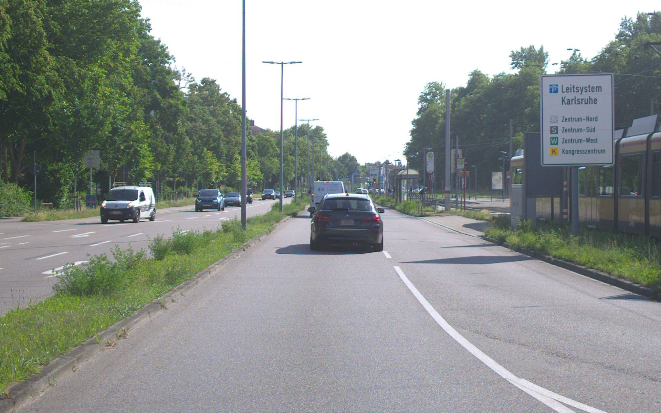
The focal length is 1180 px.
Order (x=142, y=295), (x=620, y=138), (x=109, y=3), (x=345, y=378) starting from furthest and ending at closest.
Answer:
1. (x=109, y=3)
2. (x=620, y=138)
3. (x=142, y=295)
4. (x=345, y=378)

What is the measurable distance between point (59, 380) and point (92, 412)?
3.38 feet

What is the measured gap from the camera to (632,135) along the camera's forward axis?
35.2m

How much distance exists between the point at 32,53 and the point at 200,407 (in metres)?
54.1

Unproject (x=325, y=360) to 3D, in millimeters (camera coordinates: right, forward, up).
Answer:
(-21, 10627, -1418)

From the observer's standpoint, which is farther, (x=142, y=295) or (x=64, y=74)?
(x=64, y=74)

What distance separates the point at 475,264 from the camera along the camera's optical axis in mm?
24911

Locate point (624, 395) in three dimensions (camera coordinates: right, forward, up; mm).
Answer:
(2213, 8818, -1436)

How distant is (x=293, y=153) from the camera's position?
222 feet

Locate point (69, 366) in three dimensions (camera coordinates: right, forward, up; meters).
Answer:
(-2.10, 9.55, -1.32)

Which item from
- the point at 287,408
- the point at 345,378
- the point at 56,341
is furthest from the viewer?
the point at 56,341

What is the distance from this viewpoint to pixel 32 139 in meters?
75.5

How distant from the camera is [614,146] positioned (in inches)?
1212

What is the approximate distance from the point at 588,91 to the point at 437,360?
21.5 m

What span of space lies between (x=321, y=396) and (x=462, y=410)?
3.73ft

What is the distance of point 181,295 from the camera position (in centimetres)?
1611

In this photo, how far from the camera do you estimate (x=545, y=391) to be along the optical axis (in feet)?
29.6

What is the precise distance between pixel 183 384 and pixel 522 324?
5.61 metres

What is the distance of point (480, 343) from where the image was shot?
1183 centimetres

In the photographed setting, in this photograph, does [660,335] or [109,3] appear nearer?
[660,335]

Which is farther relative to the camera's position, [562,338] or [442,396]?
[562,338]

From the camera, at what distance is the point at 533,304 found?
1649 cm

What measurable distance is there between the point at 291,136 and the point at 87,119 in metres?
11.4
